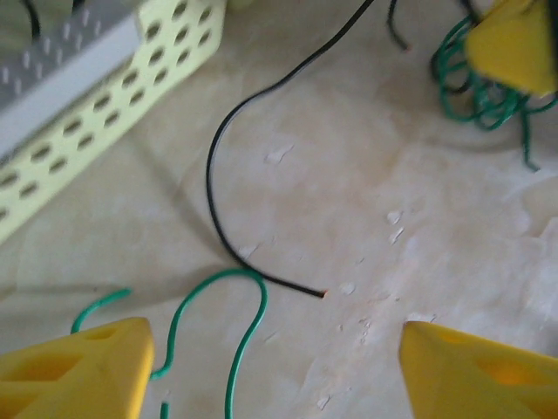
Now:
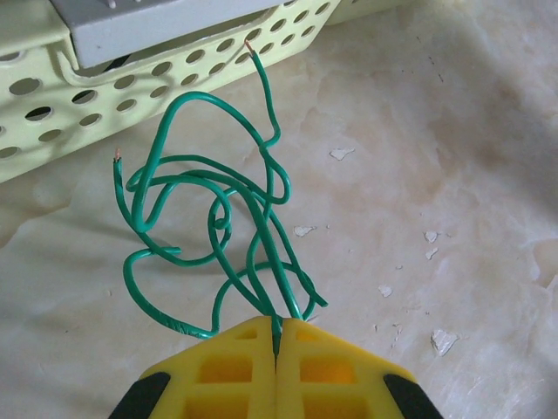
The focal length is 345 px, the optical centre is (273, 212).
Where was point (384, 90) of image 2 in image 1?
[319, 65]
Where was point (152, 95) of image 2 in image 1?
[51, 172]
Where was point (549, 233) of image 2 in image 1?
[540, 173]
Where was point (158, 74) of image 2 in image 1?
[42, 159]
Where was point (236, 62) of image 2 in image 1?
[131, 104]
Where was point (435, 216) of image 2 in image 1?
[396, 194]
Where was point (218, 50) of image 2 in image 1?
[97, 108]
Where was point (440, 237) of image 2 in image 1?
[405, 215]
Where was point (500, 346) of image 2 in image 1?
[485, 314]
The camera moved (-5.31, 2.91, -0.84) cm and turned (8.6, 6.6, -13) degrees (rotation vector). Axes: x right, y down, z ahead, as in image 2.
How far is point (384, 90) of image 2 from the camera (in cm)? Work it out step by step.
In image 1: (319, 65)
Lens distortion: small
Corrected for the turn = (319, 65) rotated by (-8.6, -6.6, 13) degrees = (302, 133)
Shift in x = 302 − 384 = -82 px
Pixels from centre = 302 − 273 = 29 px
Depth = (focal length × move right − pixels from centre × move ahead) / shift = (345 × (-5.31) − 29 × (-0.84)) / (-82) = (-1831.95 − (-24.36)) / (-82) = -1807.59 / (-82) = 22.0 cm
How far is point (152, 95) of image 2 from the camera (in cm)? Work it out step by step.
In image 1: (51, 172)
Lens distortion: small
Corrected for the turn = (51, 172) rotated by (-8.6, -6.6, 13) degrees = (5, 166)
Shift in x = 5 − 152 = -147 px
Pixels from centre = 5 − 273 = -268 px
Depth = (focal length × move right − pixels from centre × move ahead) / shift = (345 × (-5.31) − (-268) × (-0.84)) / (-147) = (-1831.95 − 225.12) / (-147) = -2057.07 / (-147) = 14.0 cm
